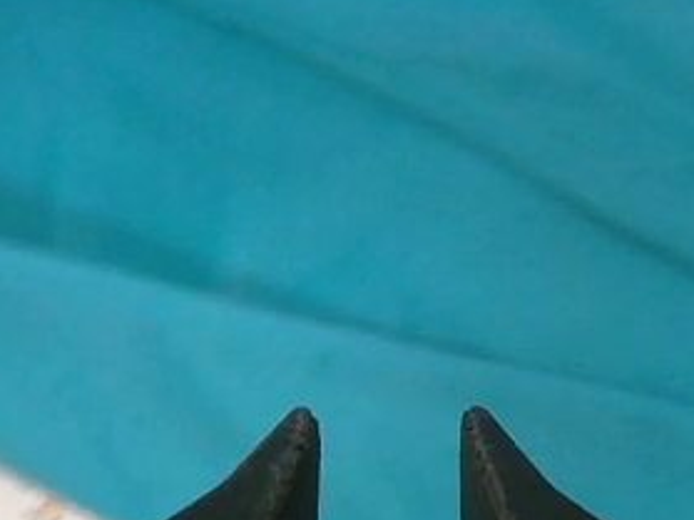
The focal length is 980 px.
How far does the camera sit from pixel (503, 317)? Roughly 286mm.
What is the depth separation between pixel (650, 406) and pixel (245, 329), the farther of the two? Something like 53mm.
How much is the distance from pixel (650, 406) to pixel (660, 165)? They're about 67mm apart.
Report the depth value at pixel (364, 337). It's about 303mm away.
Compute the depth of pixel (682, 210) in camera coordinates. Its depth is about 267mm.
